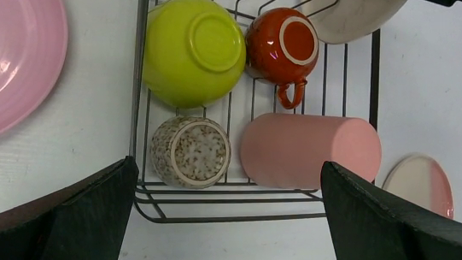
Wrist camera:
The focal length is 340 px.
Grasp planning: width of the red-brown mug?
The width across the red-brown mug works out to 7.8 cm.
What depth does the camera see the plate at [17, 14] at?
The distance between the lens and the plate at [17, 14] is 28.0 cm.
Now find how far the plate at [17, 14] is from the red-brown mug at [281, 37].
Measured in 3D, the distance from the red-brown mug at [281, 37] to the plate at [17, 14] is 23.6 cm.
